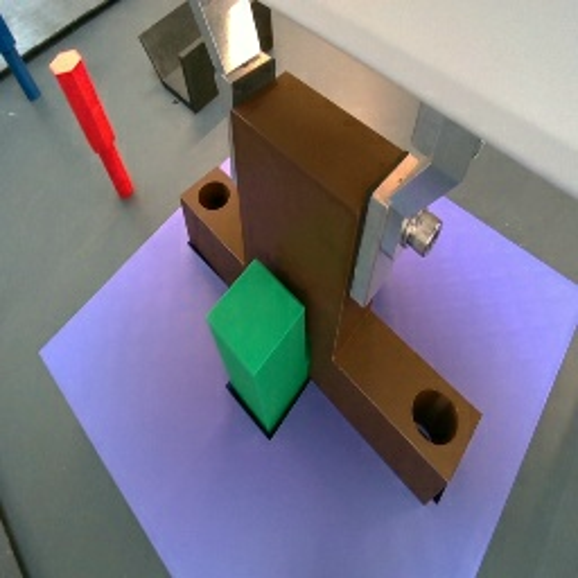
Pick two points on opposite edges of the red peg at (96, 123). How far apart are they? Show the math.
True size ≈ 1.8 cm
Opposite edges: (84, 130), (106, 119)
Size in the image = √((106 - 84)² + (130 - 119)²) = 25 px
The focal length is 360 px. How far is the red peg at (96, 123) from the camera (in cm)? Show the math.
Distance = focal length × true size / size in the image = 360 × 1.8 / 25 = 25.9 cm
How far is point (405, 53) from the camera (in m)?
0.066
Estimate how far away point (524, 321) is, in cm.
19.7
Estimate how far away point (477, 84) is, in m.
0.060
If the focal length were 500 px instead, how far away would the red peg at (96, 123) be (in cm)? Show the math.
Distance = focal length × true size / size in the image = 500 × 1.8 / 25 = 36.0 cm
